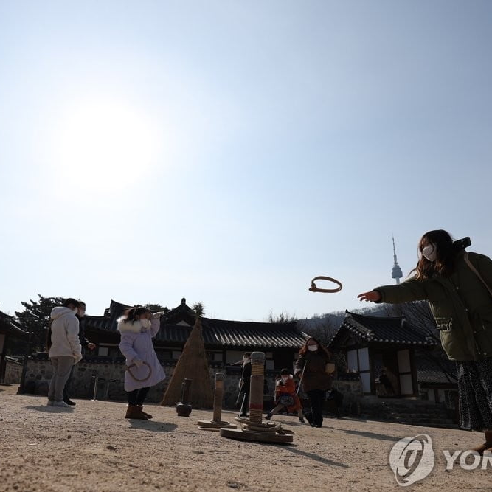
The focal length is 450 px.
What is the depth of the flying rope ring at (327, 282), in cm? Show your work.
Opposite edges: (310, 283), (343, 285)
Physical size ≈ 35.9 cm
Apparent size = √((343 − 310)² + (285 − 283)²) = 33 px
Distance = focal length × physical size ÷ apparent size = 450 × 35.9 ÷ 33 = 489.5 cm
